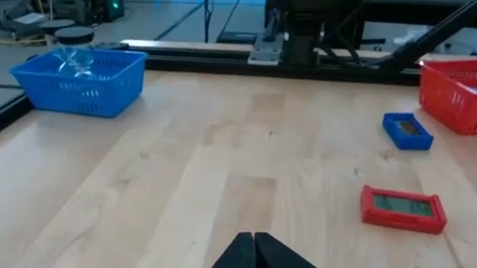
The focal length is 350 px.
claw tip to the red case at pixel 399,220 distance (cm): 23
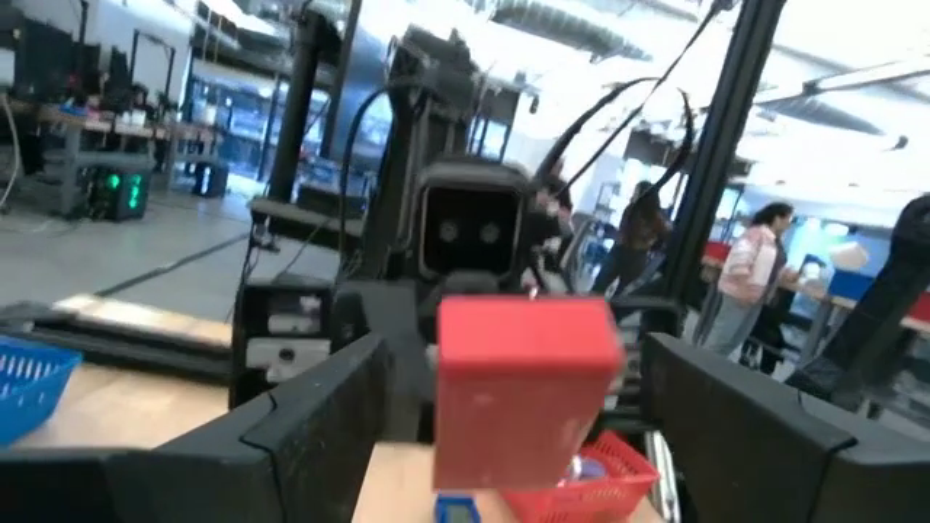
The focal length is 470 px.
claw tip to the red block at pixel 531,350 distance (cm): 2
